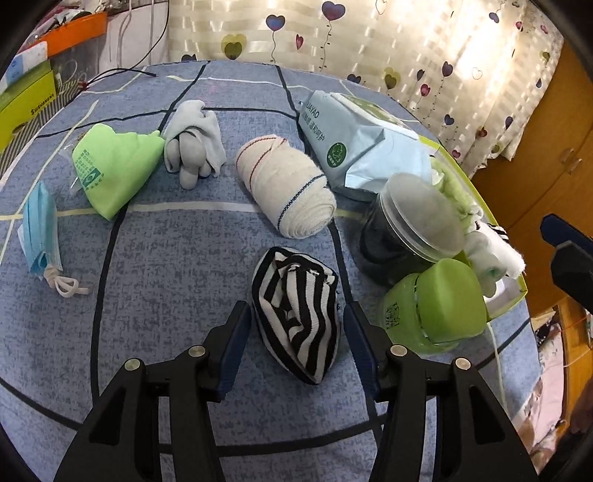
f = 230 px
Starting your eye at the striped sock at [297, 315] in the image and moving it to the green jar, does your gaze move left or right?
a: left
b: right
=> b: right
Is it false or true that the green pouch lies on the side of the bandage roll opposite the right?
a: true
b: false
=> a: true
A pointer held at the wipes pack should indicate the green pouch. Which way in the image does it aim horizontally, left or right?
a: left
b: right
=> a: left
If the screen darkens row by row starting at the top, which of the green jar or the wipes pack goes dark first?
a: the green jar
b: the wipes pack
=> b: the wipes pack
If the picture were mirrored top-to-bottom, would the green jar then sit nearer the bottom edge than the wipes pack?
a: yes
b: no
=> b: no
If the image is split into two equal columns numbered 0 and 1 from the left, which holds the green jar, column 0 or column 1?
a: column 1
b: column 0
=> a: column 1
